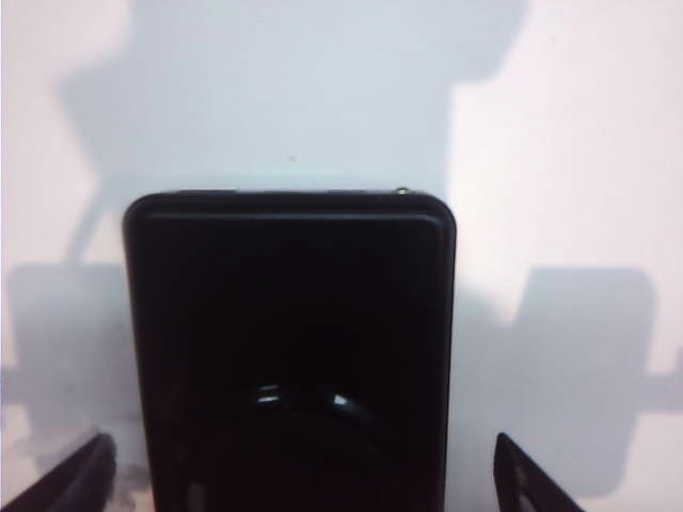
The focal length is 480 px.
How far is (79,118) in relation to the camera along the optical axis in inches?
4.36

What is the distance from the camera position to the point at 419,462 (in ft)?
0.368

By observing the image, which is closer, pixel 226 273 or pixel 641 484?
pixel 226 273

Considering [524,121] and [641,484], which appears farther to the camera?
[641,484]

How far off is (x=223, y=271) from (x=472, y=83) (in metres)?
0.068

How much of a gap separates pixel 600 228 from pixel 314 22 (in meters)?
0.081

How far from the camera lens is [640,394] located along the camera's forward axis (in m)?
0.127

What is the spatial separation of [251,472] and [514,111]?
0.101 metres

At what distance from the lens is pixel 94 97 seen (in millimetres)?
110

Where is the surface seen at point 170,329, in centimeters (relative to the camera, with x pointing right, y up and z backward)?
(-3.8, -1.6, -10.5)

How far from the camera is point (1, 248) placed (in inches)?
4.63

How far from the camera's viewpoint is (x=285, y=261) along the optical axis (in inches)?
3.99

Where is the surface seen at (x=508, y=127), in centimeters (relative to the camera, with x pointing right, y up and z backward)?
(3.7, 2.9, -11.1)

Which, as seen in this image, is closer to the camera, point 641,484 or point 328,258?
point 328,258

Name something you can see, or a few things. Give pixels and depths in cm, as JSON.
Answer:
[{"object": "power bank", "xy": [288, 330], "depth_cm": 10.5}]

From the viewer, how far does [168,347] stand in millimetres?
106

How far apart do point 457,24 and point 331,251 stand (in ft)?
0.186

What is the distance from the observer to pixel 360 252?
101mm
